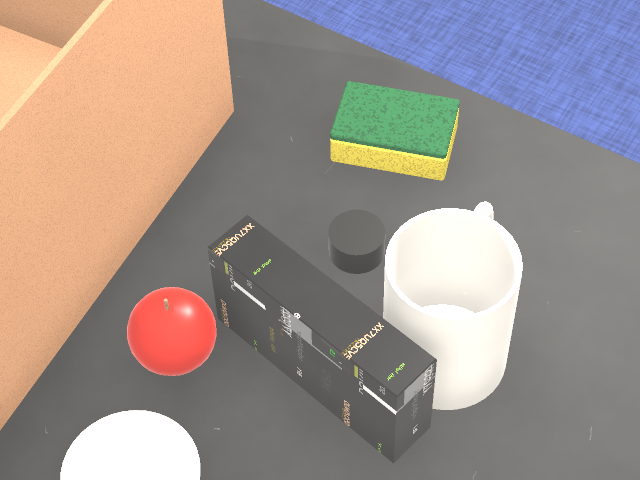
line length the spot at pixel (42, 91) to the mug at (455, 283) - 12 inches
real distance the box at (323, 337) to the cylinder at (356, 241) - 5 inches
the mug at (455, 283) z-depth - 36 inches
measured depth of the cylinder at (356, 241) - 37 inches
